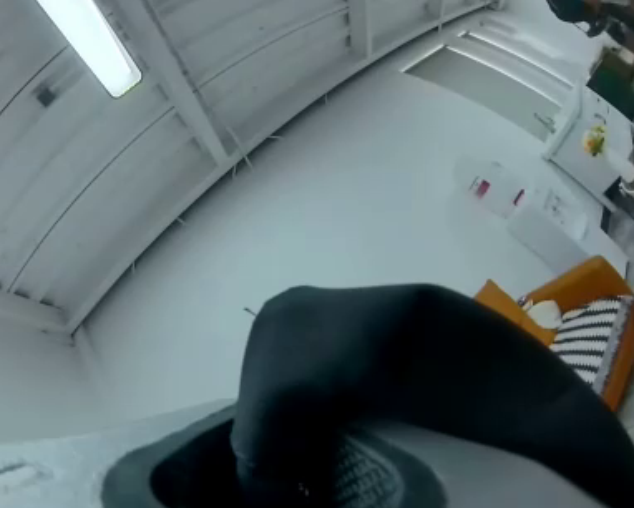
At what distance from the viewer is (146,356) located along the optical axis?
1.57 m

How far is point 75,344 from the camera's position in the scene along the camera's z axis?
1.57 metres

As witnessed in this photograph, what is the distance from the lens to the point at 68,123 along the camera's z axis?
1037mm

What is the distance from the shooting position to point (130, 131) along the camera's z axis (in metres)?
1.42

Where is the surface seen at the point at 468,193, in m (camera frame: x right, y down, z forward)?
(1.200, -0.487, 1.858)

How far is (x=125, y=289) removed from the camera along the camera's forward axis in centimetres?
186.0

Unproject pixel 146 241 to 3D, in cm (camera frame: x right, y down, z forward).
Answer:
(-143.4, -13.2, 182.8)

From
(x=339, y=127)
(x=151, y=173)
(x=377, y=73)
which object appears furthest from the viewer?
(x=377, y=73)

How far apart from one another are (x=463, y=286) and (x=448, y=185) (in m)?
0.83

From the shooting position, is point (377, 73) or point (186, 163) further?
point (377, 73)

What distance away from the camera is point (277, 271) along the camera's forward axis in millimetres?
1758

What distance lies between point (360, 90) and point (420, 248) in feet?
6.56

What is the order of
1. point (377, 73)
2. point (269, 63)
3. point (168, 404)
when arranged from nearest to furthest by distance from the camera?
1. point (168, 404)
2. point (269, 63)
3. point (377, 73)

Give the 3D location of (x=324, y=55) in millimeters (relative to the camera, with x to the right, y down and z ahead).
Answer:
(139, -2124, 2352)

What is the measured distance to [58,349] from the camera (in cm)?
135.8

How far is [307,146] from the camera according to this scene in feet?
7.45

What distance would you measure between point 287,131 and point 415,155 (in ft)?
4.06

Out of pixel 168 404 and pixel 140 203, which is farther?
pixel 140 203

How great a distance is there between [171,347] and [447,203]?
2354 mm

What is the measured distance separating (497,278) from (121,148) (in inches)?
109.52

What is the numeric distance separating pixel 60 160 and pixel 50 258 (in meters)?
0.81

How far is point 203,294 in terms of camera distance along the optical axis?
5.731ft
